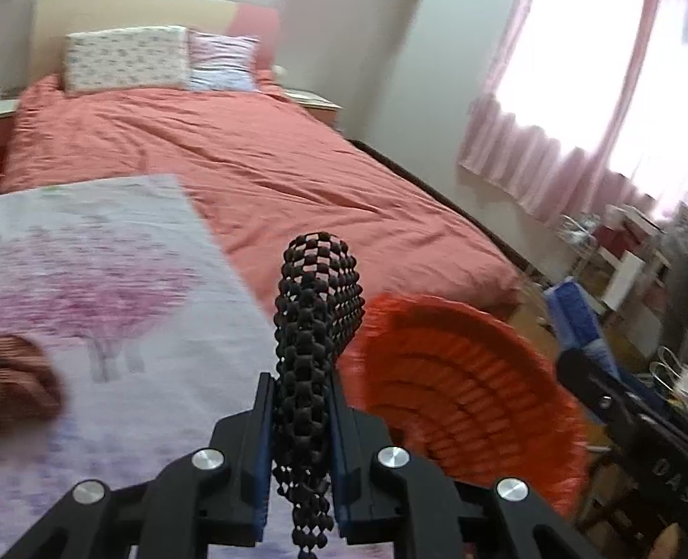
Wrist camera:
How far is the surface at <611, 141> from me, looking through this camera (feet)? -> ~5.6 ft.
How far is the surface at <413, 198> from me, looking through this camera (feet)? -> ~4.5 ft.
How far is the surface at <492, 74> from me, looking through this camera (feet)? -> ~7.2 ft.
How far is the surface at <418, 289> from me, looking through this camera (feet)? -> ~3.0 ft.
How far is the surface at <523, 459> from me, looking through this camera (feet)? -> ~1.3 ft.
